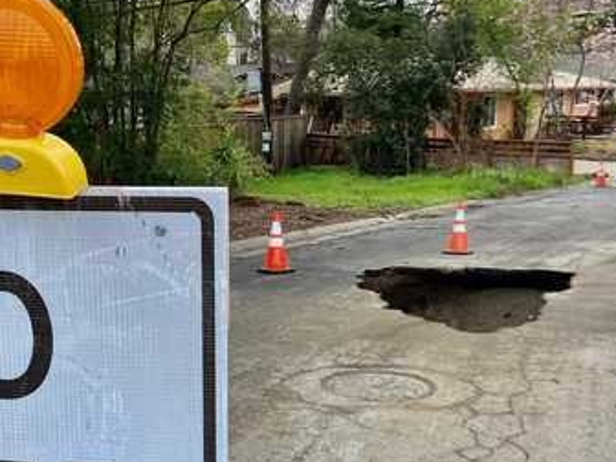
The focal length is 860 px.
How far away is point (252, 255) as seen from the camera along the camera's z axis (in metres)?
12.7

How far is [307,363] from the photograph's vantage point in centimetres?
661

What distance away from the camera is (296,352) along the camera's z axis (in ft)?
22.7

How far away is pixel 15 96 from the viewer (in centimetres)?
113

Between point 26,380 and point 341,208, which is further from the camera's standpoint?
point 341,208

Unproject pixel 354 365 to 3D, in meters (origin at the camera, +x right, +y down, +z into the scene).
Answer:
(0.35, 1.03, 6.56)

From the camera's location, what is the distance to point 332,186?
23677mm

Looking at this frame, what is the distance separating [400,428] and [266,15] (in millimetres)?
16410

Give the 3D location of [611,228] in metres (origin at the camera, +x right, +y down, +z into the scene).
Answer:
(4.94, -0.01, 14.96)

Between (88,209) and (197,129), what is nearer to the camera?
(88,209)

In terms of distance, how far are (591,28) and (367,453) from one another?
3687 centimetres

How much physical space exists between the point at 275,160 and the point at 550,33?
10.2 m

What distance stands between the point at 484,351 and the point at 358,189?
15454 mm

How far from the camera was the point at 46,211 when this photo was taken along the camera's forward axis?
1.19 m

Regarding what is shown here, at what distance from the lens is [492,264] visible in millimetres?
11343

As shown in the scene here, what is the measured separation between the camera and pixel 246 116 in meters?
28.0

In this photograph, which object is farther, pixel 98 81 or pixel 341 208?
pixel 341 208

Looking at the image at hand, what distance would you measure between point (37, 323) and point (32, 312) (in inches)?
0.7

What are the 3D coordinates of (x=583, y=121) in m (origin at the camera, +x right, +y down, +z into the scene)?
(14.13, -5.53, 47.53)

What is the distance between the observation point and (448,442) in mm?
4997

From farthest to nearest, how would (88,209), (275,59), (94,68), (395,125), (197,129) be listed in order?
(275,59) → (395,125) → (197,129) → (94,68) → (88,209)

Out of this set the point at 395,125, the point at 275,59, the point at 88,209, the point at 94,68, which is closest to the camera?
the point at 88,209

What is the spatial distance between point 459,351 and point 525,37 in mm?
24367
